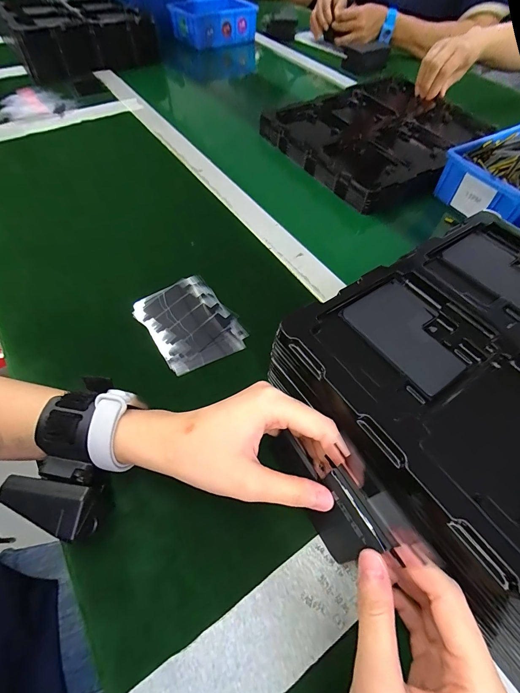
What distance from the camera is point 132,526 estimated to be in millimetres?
230

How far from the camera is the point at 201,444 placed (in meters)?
0.193

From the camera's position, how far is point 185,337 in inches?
12.76

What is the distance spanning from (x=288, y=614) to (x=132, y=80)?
0.900 metres

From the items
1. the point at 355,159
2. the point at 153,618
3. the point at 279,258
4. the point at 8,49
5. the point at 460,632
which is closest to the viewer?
the point at 460,632

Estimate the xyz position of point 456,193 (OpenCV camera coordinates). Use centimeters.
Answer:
(28.7, -22.3, 46.3)

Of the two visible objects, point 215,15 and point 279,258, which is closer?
point 279,258

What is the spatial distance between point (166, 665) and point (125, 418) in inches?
5.94

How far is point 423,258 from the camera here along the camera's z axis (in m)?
0.289

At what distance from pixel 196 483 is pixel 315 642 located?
126 mm

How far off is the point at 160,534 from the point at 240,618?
0.246 ft

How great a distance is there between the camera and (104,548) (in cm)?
22.5

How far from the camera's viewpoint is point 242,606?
0.687 ft

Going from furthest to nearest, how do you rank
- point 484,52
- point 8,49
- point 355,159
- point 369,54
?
1. point 369,54
2. point 8,49
3. point 484,52
4. point 355,159

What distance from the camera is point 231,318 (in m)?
0.340

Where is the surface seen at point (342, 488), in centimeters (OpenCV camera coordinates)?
(5.0, 8.6, 19.1)

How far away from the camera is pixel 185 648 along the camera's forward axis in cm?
19.7

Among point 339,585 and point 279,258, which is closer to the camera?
point 339,585

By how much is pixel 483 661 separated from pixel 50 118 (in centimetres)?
80.8

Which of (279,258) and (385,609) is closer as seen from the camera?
(385,609)

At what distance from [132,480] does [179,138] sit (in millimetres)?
529

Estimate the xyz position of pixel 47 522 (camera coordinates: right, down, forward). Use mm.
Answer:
(-133, 110, 198)

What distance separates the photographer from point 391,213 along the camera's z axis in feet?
1.707
